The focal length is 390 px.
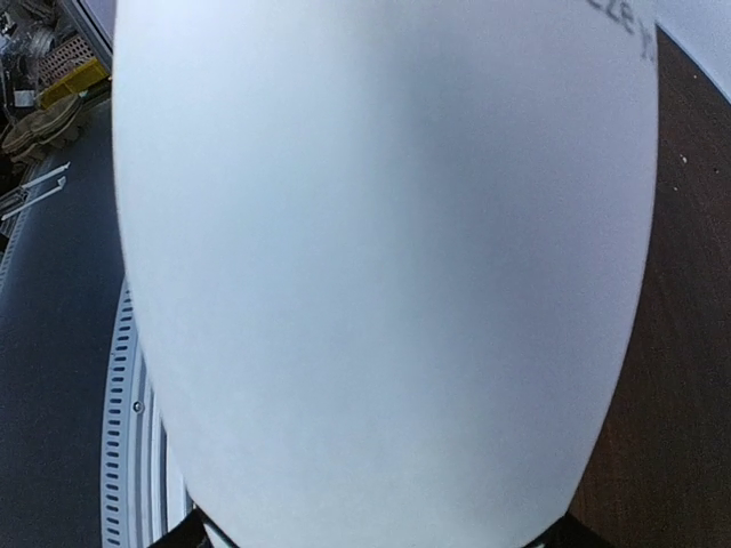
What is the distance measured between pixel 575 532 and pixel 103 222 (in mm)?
564

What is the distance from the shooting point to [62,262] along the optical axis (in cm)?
42.1

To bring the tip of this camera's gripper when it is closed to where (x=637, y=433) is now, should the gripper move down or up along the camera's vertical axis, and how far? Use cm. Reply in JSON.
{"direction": "down", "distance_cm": 7.0}

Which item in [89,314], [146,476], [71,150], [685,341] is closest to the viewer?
[685,341]

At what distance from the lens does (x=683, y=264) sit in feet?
0.918

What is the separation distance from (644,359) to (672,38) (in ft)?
1.898

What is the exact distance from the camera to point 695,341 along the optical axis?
24.8 centimetres

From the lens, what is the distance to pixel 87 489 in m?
0.276

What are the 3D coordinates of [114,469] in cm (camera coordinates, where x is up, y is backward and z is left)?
(-19.2, -28.3, 24.7)

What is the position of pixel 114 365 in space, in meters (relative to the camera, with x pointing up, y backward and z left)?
(-0.098, -0.334, 0.266)

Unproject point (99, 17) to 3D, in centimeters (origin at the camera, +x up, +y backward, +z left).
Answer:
(45.5, -47.1, 48.7)

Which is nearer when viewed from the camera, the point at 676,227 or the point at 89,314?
the point at 676,227

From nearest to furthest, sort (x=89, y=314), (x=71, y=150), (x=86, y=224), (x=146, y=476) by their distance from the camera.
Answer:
(x=146, y=476) < (x=89, y=314) < (x=86, y=224) < (x=71, y=150)

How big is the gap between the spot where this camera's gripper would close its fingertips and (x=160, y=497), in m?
0.295

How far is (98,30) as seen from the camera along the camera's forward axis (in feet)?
1.602

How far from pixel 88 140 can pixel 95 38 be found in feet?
0.649

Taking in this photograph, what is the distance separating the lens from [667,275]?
279mm

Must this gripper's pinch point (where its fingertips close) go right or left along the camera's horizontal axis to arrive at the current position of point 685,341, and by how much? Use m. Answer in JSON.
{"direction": "right", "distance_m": 0.266}

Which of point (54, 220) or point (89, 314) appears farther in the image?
point (54, 220)

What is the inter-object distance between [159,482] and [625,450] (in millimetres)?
387

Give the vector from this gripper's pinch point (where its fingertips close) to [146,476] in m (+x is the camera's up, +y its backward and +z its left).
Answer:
(-0.132, -0.185, 0.206)

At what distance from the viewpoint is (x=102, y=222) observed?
436 millimetres

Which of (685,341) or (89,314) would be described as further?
(89,314)

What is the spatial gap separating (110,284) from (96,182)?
217mm

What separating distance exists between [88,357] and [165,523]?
202mm

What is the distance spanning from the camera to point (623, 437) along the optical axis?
0.232m

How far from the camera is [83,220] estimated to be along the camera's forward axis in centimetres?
44.8
